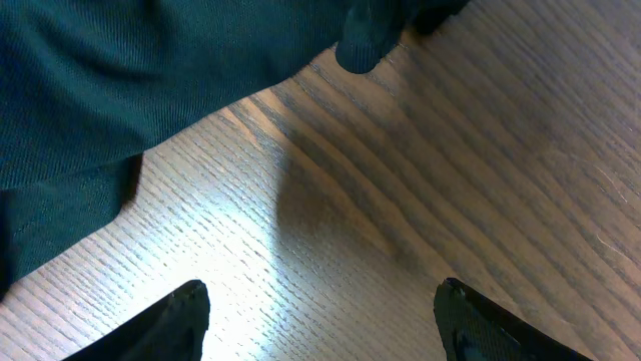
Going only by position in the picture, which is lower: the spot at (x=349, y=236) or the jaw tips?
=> The jaw tips
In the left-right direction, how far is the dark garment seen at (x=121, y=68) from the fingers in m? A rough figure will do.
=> 0.07 m left
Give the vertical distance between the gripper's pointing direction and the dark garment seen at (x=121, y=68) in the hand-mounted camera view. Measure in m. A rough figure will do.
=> 0.06 m up
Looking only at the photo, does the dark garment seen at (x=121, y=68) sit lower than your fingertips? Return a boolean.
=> False
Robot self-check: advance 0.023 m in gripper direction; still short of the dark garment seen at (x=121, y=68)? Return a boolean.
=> True
